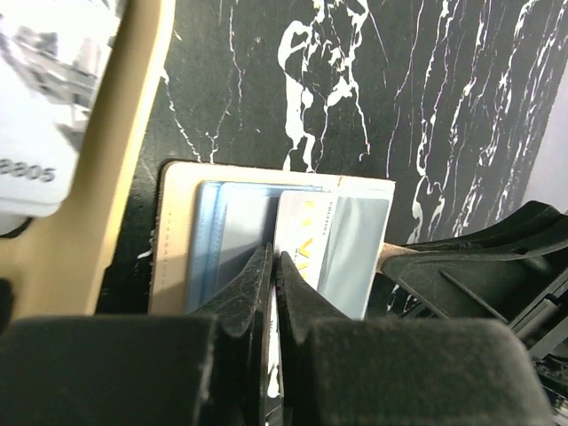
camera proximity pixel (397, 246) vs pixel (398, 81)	pixel (398, 81)
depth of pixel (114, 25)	6.5 centimeters
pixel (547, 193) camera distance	55.0 centimeters
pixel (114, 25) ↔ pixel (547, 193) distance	67.0 centimeters
